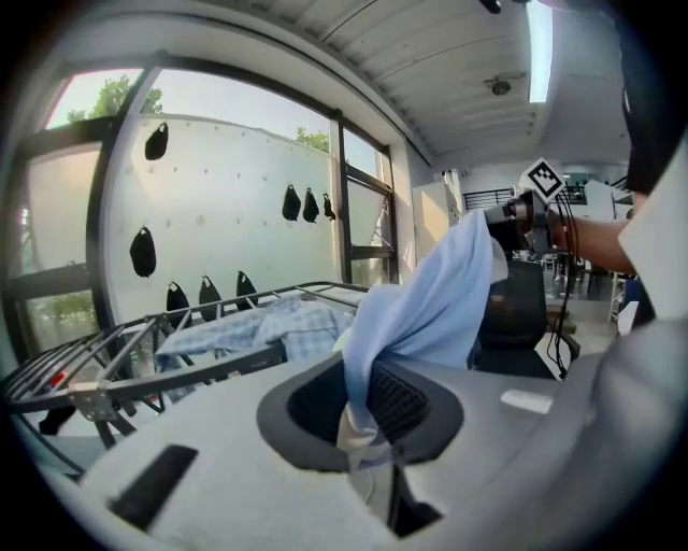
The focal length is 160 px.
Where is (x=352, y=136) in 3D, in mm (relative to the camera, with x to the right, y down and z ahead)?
(65, -1541, 1506)

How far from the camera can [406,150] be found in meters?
1.711

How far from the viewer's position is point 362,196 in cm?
166.9

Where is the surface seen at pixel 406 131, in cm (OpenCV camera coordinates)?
(77.5, -180.3, 160.9)

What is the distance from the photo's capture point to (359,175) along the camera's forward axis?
4.995ft

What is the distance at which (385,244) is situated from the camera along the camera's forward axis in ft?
6.701

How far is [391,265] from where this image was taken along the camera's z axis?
6.837 ft

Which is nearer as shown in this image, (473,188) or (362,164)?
(362,164)

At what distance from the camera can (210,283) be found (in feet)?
2.515

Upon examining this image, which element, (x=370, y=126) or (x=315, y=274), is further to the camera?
(x=370, y=126)

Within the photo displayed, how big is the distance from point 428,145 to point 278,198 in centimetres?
257.3

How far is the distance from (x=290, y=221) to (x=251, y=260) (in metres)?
0.405

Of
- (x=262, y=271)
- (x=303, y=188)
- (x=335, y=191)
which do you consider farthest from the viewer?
(x=335, y=191)

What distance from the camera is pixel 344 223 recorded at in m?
1.376

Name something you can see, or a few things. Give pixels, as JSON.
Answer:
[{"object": "cloth", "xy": [430, 301]}]

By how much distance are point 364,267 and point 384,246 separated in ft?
1.162

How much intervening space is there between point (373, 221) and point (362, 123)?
1148 mm

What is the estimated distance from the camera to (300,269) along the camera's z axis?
3.959 ft
